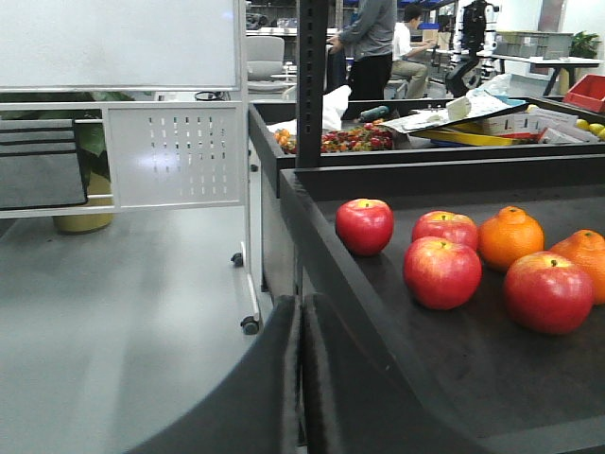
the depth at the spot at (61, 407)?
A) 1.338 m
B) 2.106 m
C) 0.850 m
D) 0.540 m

A

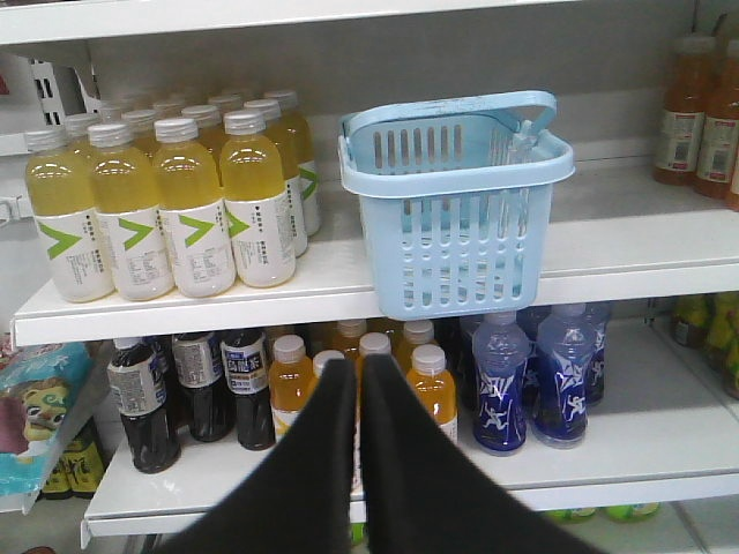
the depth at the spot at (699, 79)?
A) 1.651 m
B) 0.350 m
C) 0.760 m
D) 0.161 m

C

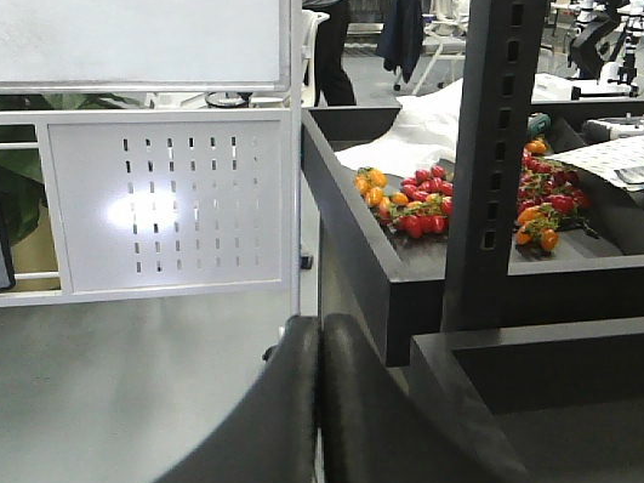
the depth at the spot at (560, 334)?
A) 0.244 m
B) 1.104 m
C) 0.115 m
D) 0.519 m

D

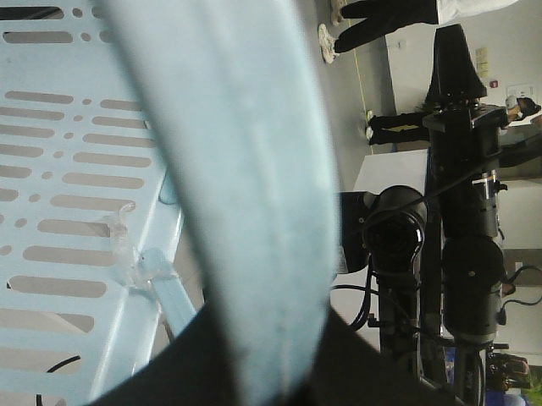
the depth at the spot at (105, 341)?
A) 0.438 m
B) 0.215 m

B

